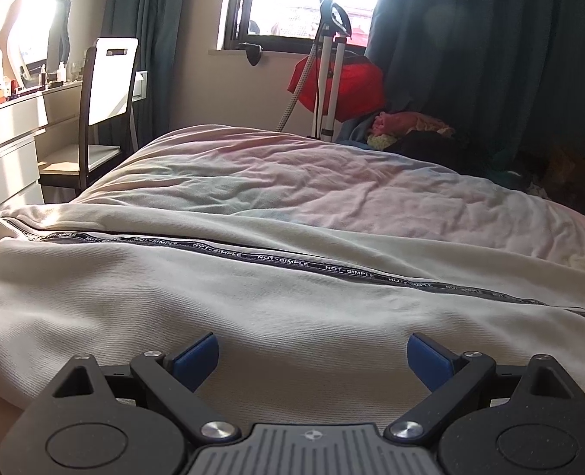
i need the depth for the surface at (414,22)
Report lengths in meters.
1.198 m
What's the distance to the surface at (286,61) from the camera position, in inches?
58.4 in
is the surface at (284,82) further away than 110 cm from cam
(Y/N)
Y
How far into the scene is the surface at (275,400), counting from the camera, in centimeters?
14.6 cm
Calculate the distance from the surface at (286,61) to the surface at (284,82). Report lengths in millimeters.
115 mm
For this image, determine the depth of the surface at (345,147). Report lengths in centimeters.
61.7 cm
